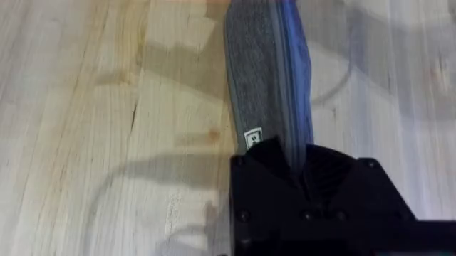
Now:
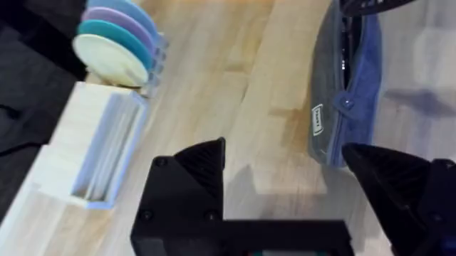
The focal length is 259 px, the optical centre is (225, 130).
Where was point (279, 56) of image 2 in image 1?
[176, 55]
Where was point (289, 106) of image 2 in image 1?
[203, 128]
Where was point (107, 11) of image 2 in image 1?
out of view
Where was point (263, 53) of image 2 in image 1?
[152, 52]
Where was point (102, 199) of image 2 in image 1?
out of view
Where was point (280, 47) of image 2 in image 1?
[174, 41]
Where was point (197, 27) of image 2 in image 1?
[33, 15]
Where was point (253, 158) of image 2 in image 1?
[165, 218]
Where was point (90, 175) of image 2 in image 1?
out of view
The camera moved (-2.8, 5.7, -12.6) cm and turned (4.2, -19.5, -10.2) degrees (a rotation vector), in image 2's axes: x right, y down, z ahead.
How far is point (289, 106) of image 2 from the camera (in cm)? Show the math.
Match in image 1: (203, 128)
Lens distortion: small
Corrected for the turn = (203, 128) rotated by (-4.2, 19.5, 10.2) degrees = (291, 151)
Parallax in y = 151 − 106 = 45 px
Pixels from centre = 151 − 130 = 21 px
Depth = (focal length × move down − pixels from centre × move ahead) ÷ parallax = (259 × 5.7 − 21 × (-12.6)) ÷ 45 = (1476.3 − (-264.6)) ÷ 45 = 1740.9 ÷ 45 = 38.7 cm
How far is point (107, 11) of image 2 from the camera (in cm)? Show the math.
Match in image 1: out of view, so can't triangulate
Depth by eye ≈ 37.8 cm
